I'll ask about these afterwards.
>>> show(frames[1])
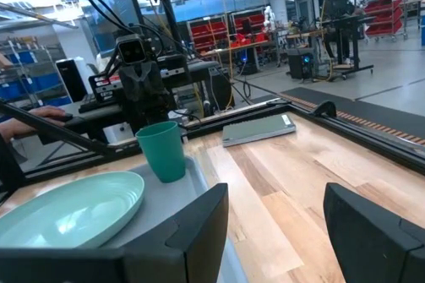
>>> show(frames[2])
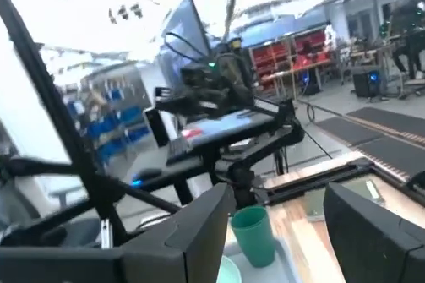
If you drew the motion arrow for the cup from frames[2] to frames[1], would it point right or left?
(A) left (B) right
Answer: (A)
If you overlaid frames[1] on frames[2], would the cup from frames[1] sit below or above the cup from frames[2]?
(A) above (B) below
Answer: (A)
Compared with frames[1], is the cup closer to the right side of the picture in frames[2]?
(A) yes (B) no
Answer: (A)
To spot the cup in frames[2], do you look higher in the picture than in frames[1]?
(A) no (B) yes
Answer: (A)
